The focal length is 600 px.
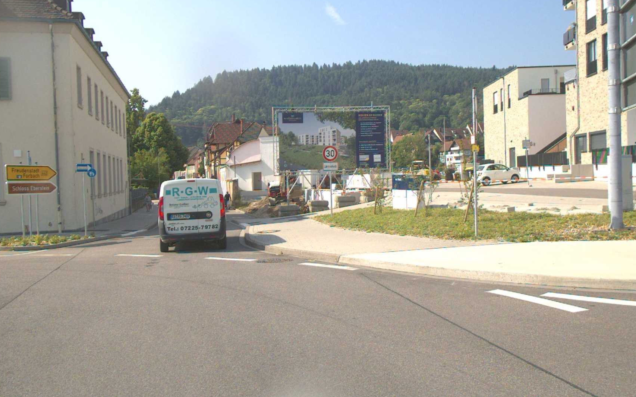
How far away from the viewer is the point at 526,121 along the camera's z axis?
197 ft

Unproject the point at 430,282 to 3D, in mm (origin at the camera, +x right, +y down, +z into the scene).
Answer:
(1721, 1230, 9205)

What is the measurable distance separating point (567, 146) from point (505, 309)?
46159 mm

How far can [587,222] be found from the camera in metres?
14.3

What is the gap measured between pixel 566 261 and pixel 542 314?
2.94 metres

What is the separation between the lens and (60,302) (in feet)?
26.4

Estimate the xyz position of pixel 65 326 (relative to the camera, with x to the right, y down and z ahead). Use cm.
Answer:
(-273, 132, 654)

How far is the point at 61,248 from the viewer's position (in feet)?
59.4

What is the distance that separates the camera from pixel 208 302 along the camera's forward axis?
7.85 m

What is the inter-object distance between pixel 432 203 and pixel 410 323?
1657 cm

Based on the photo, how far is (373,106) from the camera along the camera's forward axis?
33663mm

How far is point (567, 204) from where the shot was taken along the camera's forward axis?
18.8 m

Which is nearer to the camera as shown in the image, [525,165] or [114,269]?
[114,269]

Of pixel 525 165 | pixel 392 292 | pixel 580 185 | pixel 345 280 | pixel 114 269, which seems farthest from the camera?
pixel 525 165

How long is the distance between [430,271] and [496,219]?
619cm

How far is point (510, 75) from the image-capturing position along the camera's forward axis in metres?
64.6

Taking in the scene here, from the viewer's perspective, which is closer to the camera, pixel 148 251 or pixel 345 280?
pixel 345 280

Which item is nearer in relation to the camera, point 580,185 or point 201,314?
point 201,314

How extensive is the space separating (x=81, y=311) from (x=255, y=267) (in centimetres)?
436

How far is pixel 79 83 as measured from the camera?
28.1m

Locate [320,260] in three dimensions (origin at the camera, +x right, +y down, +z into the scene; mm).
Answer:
(47, 1209, 12318)

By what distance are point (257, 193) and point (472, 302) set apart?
54446 mm

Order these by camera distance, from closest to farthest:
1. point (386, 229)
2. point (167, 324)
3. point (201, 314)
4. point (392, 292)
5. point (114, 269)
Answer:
1. point (167, 324)
2. point (201, 314)
3. point (392, 292)
4. point (114, 269)
5. point (386, 229)
